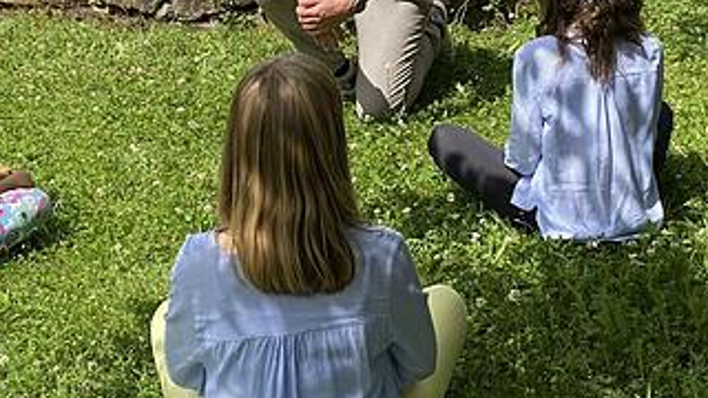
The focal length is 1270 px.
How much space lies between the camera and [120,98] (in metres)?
5.76

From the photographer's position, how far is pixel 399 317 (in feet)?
9.25

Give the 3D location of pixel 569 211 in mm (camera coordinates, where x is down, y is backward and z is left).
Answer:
(38, -4109, -693)

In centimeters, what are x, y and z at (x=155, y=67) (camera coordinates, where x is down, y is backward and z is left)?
(-64, -612, 96)

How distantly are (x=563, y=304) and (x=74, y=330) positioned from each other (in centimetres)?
148

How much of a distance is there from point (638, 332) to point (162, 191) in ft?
6.38

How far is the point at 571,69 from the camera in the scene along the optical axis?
402cm

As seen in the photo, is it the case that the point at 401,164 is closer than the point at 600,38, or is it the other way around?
the point at 600,38

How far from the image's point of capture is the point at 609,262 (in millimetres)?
4025

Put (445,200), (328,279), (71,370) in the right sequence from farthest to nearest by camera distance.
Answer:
(445,200) → (71,370) → (328,279)

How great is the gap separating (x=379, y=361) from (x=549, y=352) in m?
0.91

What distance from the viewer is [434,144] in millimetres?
4534

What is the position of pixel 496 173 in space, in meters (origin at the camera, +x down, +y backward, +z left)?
(-0.09, -4.31, -0.48)

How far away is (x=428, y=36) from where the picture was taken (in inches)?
213

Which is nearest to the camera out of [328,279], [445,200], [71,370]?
[328,279]

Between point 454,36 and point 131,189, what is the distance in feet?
7.02

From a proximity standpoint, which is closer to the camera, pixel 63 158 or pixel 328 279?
pixel 328 279

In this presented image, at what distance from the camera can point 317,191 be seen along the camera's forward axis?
8.84ft

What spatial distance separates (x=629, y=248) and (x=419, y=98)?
5.57 ft

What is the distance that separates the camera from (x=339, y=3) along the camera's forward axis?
5.08 m

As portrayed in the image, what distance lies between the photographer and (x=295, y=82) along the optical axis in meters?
2.65

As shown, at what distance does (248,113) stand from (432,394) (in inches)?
34.4
